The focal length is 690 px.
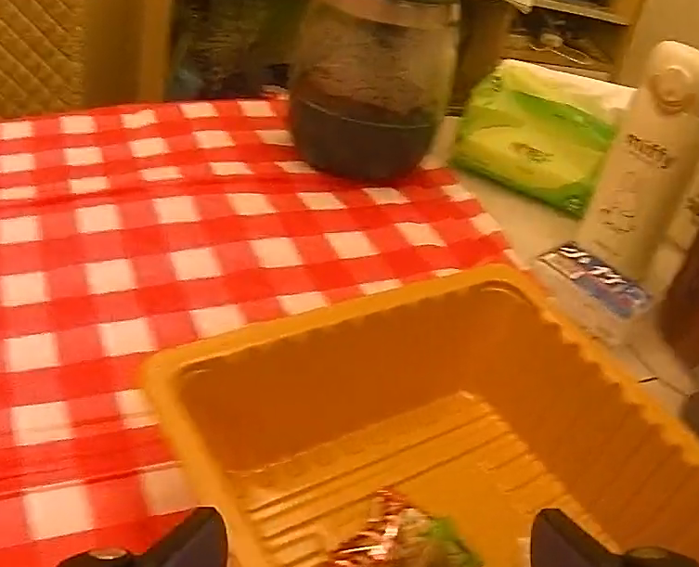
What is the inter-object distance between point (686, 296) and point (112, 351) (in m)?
0.379

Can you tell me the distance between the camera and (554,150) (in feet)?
1.886

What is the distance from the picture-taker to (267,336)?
298mm

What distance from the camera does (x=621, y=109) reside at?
0.563 metres

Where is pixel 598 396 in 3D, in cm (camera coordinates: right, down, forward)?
(12.4, 5.5, 32.6)

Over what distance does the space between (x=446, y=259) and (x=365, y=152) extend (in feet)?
0.360

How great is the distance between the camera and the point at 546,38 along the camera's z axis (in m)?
1.239

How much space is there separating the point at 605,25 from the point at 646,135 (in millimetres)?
984

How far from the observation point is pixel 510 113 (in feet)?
1.913

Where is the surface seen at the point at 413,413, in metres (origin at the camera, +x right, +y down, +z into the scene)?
(0.034, 0.069, 0.365)

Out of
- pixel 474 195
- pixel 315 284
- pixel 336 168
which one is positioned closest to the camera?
pixel 315 284

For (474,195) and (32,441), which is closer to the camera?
(32,441)

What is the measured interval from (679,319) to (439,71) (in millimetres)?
257

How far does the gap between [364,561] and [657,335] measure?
308mm

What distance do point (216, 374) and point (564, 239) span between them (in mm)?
368

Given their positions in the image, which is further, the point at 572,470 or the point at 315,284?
the point at 315,284

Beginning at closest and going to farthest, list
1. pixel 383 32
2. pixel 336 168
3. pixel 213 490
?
pixel 213 490 < pixel 383 32 < pixel 336 168

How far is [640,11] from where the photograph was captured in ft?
4.001

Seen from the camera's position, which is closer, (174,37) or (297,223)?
(297,223)

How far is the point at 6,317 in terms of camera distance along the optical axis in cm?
36.5

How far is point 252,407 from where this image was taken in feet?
0.994

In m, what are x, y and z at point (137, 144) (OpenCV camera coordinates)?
(-0.174, -0.117, 0.546)

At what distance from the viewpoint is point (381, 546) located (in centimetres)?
27.6
